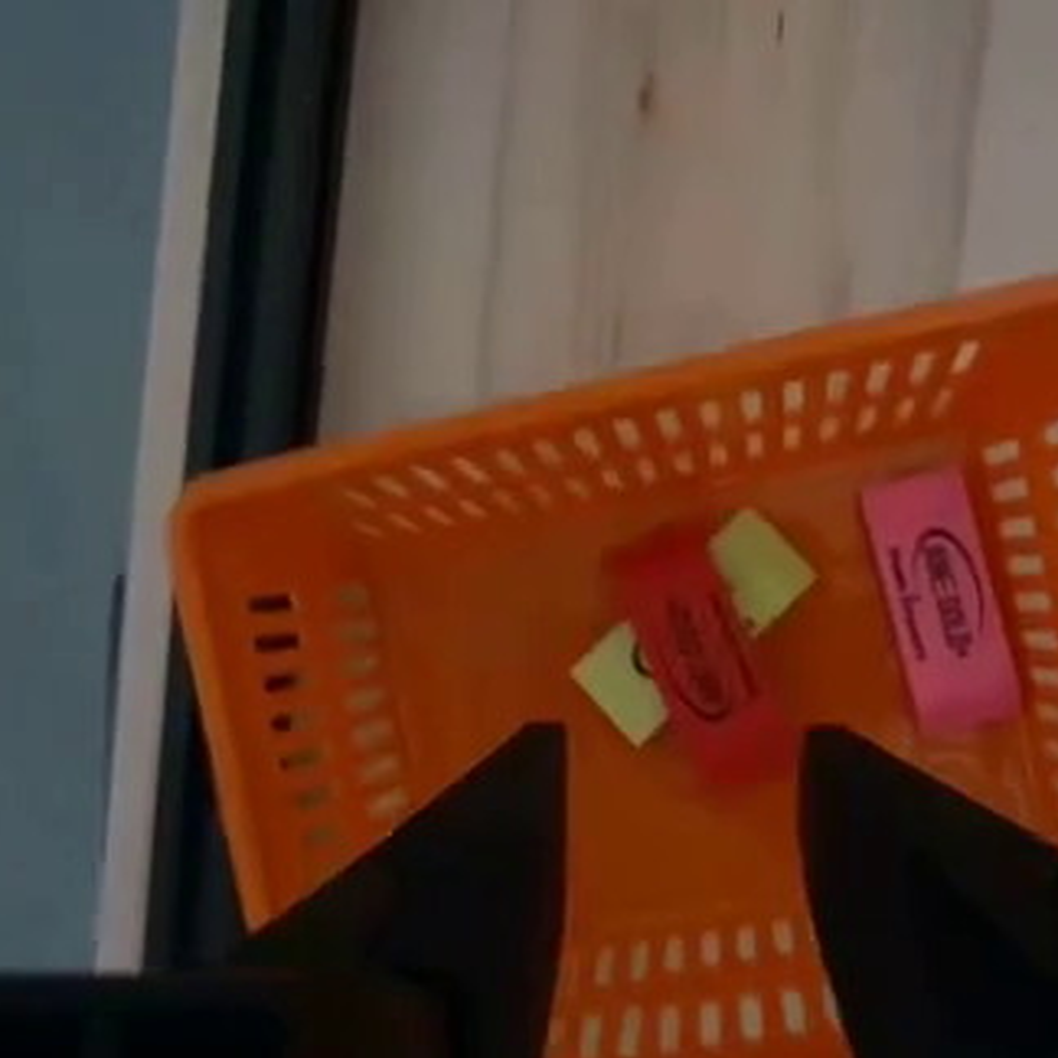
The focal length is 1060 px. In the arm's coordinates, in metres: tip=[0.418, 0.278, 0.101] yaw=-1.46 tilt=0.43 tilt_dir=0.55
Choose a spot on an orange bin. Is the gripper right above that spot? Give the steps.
Orange bin: at (386, 556)
Where the gripper would land: (758, 716)
Gap right in the image ≈ -0.074 m
Gap up in the image ≈ 0.031 m
Image right, in the arm's axes = (cos(yaw), sin(yaw)) = (cos(-1.46), sin(-1.46)) = (0.111, -0.994)
Image up, in the arm's axes = (-sin(yaw), cos(yaw)) = (0.994, 0.111)
Move = gap right × image right + gap up × image up = -0.074 × (0.111, -0.994) + 0.031 × (0.994, 0.111) = (0.023, 0.077) m
Target = tip + move = (0.418, 0.278) + (0.023, 0.077) = (0.441, 0.355) m
Length of the move = √(0.023² + 0.077²) = 0.080 m
Lined up (within 0.02 m)? 0.080 ≥ 0.02, so no
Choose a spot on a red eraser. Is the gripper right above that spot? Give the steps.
Red eraser: at (736, 733)
Where the gripper would land: (758, 716)
Gap right in the image ≈ -0.004 m
Gap up in the image ≈ -0.004 m
Image right, in the arm's axes = (cos(yaw), sin(yaw)) = (cos(-1.46), sin(-1.46)) = (0.111, -0.994)
Image up, in the arm's axes = (-sin(yaw), cos(yaw)) = (0.994, 0.111)
Move = gap right × image right + gap up × image up = -0.004 × (0.111, -0.994) + (-0.004) × (0.994, 0.111) = (-0.004, 0.004) m
Target = tip + move = (0.418, 0.278) + (-0.004, 0.004) = (0.414, 0.282) m
Length of the move = √((-0.004)² + 0.004²) = 0.006 m
Lined up (within 0.02 m)? 0.006 < 0.02, so yes
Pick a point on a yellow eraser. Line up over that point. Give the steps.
Yellow eraser: at (765, 569)
Where the gripper would land: (758, 716)
Gap right in the image ≈ 0.002 m
Gap up in the image ≈ 0.027 m
Image right, in the arm's axes = (cos(yaw), sin(yaw)) = (cos(-1.46), sin(-1.46)) = (0.111, -0.994)
Image up, in the arm's axes = (-sin(yaw), cos(yaw)) = (0.994, 0.111)
Move = gap right × image right + gap up × image up = 0.002 × (0.111, -0.994) + 0.027 × (0.994, 0.111) = (0.027, 0.001) m
Target = tip + move = (0.418, 0.278) + (0.027, 0.001) = (0.445, 0.279) m
Length of the move = √(0.027² + 0.001²) = 0.027 m
Already lined up (within 0.02 m)? 0.027 ≥ 0.02, so no
